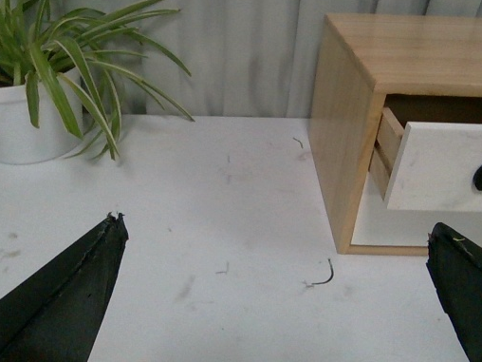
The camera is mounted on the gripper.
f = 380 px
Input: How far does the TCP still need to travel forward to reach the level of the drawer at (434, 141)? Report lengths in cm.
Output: 16.5
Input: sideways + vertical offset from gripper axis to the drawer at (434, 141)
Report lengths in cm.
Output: 13.8 to the right and 7.2 down
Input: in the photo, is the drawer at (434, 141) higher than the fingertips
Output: yes
